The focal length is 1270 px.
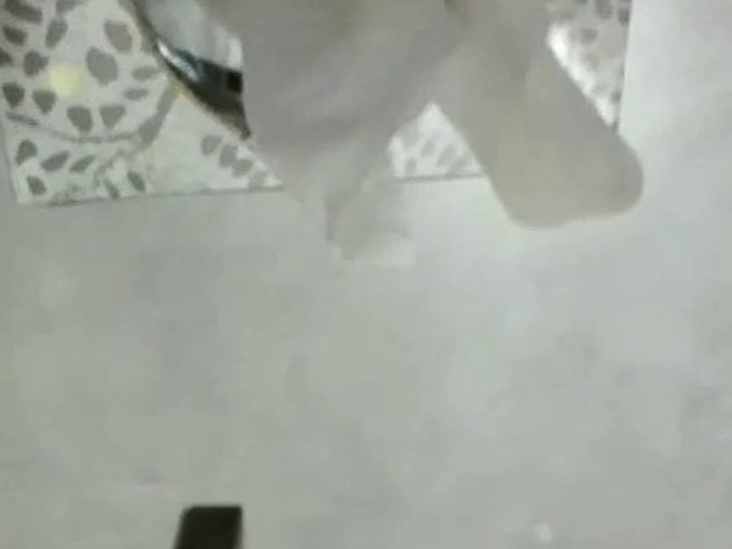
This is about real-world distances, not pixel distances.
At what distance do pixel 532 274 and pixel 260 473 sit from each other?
0.118 metres

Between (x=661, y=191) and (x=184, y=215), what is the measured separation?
0.147m

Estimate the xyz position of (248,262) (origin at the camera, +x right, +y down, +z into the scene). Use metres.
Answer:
(-0.037, -0.003, 0.398)

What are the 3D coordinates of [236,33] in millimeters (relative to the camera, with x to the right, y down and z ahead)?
(-21, -38, 206)

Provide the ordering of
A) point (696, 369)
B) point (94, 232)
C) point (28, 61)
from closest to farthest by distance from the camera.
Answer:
1. point (28, 61)
2. point (94, 232)
3. point (696, 369)

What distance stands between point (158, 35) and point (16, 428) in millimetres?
236

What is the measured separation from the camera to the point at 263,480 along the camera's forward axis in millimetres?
442

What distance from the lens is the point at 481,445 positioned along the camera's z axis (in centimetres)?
44.3

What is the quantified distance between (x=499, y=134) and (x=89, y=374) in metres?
0.271

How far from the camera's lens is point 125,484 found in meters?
0.436

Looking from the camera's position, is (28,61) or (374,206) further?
(28,61)

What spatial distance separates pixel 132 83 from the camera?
22.6cm

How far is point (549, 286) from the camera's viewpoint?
41.3 cm

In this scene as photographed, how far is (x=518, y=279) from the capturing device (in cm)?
41.0

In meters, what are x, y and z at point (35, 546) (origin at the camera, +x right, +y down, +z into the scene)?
(-0.118, 0.097, 0.446)

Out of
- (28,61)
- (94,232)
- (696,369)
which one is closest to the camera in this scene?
(28,61)

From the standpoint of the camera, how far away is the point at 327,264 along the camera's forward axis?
40.1 centimetres

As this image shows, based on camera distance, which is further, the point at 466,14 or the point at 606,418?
the point at 606,418

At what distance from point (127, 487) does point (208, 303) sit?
3.15 inches

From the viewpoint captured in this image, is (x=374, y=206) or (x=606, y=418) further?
(x=606, y=418)

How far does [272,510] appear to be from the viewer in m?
0.448

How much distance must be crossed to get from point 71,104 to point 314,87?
0.058 m

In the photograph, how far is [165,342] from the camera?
1.344ft
